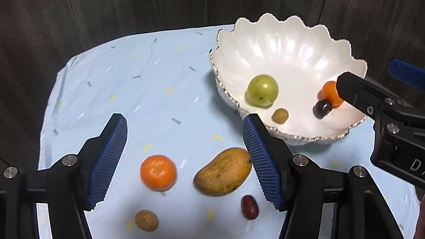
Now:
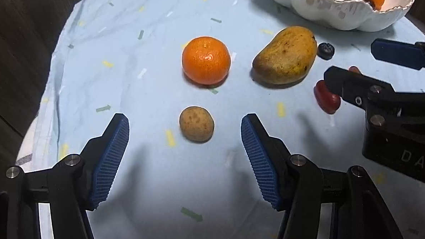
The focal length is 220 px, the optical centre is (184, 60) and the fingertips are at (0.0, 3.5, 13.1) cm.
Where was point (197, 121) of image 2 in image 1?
[145, 223]
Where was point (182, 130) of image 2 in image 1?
[136, 223]
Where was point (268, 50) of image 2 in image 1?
[206, 171]
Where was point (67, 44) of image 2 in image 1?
[52, 128]
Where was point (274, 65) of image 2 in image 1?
[208, 186]
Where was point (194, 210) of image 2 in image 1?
out of view
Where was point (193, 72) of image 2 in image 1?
[147, 182]
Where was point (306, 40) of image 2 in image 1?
[240, 166]
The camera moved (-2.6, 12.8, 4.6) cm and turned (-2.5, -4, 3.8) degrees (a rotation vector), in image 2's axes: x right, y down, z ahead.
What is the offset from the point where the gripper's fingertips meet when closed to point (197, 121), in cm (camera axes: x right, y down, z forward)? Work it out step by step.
Match in image 1: (145, 223)
Lens distortion: too large to triangulate
Depth ≈ 15.3 cm
Right of the camera ≈ 0.9 cm
Down from the camera ≈ 4.4 cm
Offset = (right, down, depth) − fingertips = (0.9, 4.4, 15.3) − (0.0, 3.5, 13.1) = (0.9, 0.9, 2.2) cm
Between the fingers? no
